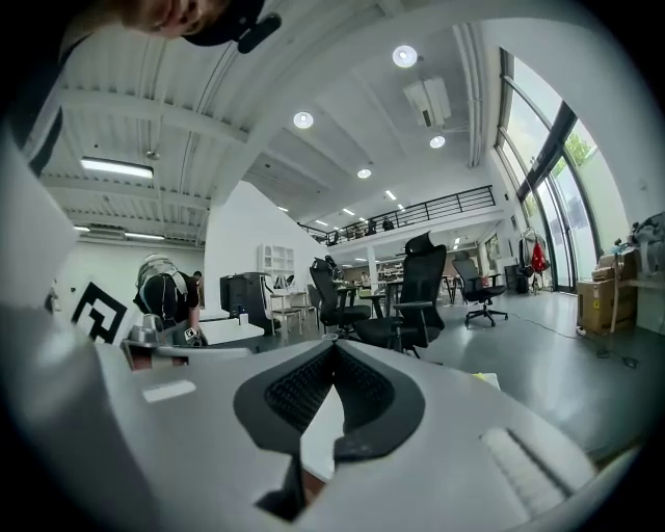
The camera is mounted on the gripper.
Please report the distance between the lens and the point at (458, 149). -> 373.0 cm
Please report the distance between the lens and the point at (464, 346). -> 122.7 cm
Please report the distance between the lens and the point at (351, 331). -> 187.5 cm
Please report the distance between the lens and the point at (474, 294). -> 172.0 cm
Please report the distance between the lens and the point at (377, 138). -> 432.6 cm
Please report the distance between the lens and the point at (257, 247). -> 347.2 cm
